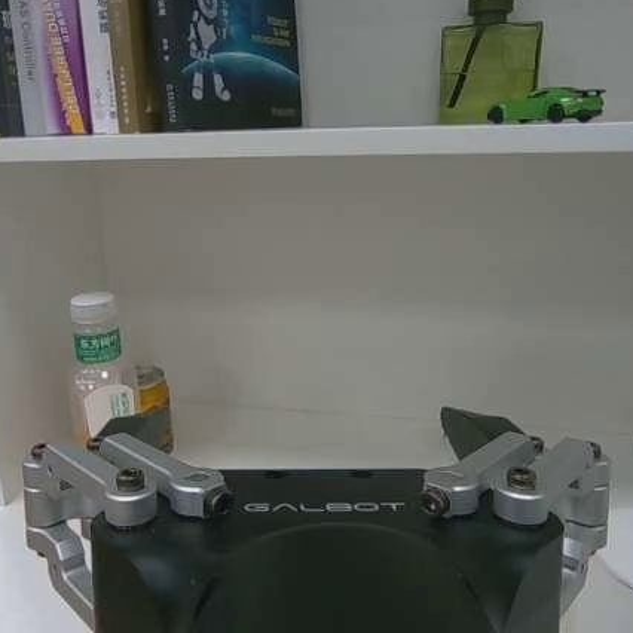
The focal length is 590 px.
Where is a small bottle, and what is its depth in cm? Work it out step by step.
Position in the image: (492, 52)
Edges: (441, 56), (539, 60)
Size in the image = sqrt((539 - 441)**2 + (60 - 56)**2) = 98 px
Actual size ~ 8.9 cm
Distance from the camera = focal length * actual size / size in the image = 590 * 8.9 / 98 = 53.6 cm
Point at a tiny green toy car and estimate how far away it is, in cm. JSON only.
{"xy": [549, 104], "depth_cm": 40.0}
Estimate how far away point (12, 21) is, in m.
0.51
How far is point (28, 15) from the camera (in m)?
0.50
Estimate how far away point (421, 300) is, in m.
0.66
